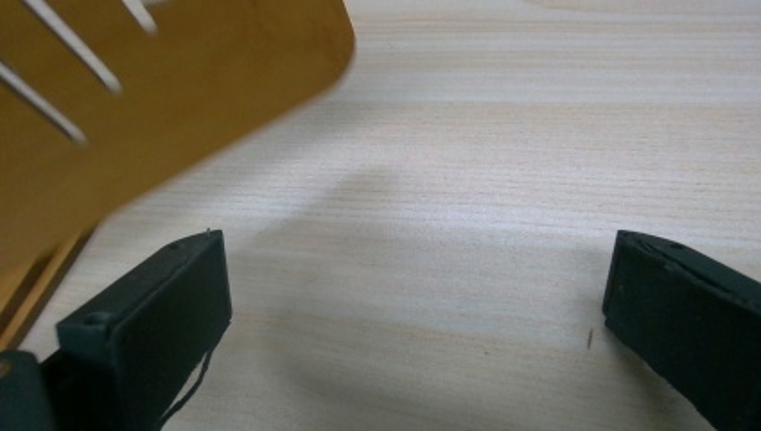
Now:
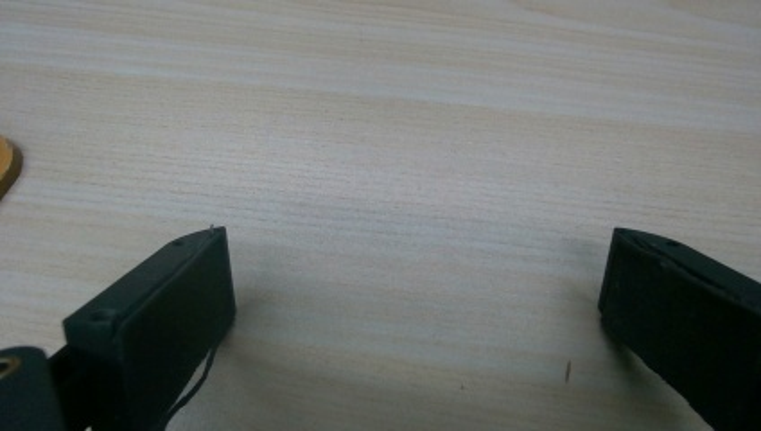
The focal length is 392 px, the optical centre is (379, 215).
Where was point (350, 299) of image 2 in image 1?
[384, 277]
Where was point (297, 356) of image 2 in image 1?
[337, 326]
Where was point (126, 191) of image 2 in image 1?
[198, 196]
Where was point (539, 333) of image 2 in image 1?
[561, 304]
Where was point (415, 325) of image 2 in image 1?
[442, 299]
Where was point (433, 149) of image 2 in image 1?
[458, 144]
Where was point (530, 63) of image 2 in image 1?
[552, 58]
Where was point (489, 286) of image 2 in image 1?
[511, 262]
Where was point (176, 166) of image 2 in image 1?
[237, 173]
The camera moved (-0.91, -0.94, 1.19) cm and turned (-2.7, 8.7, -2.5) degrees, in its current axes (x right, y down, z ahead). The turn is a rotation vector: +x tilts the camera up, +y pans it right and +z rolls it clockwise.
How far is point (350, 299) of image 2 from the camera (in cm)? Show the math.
Same point in image 1: (384, 277)
Lens distortion: small
With the camera's turn undone = (384, 277) rotated by (2.7, -8.7, 2.5) degrees = (322, 258)
Shift in y = 258 − 299 = -41 px
Pixels from centre = 258 − 215 = 43 px
Depth = (focal length × move down − pixels from centre × move ahead) / shift = (392 × (-0.94) − 43 × 1.19) / (-41) = (-368.48 − 51.17) / (-41) = -419.65 / (-41) = 10.2 cm
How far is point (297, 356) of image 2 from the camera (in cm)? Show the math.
Same point in image 1: (337, 326)
Lens distortion: small
With the camera's turn undone = (337, 326) rotated by (2.7, -8.7, 2.5) degrees = (272, 306)
Shift in y = 306 − 356 = -50 px
Pixels from centre = 306 − 215 = 91 px
Depth = (focal length × move down − pixels from centre × move ahead) / shift = (392 × (-0.94) − 91 × 1.19) / (-50) = (-368.48 − 108.29) / (-50) = -476.77 / (-50) = 9.5 cm
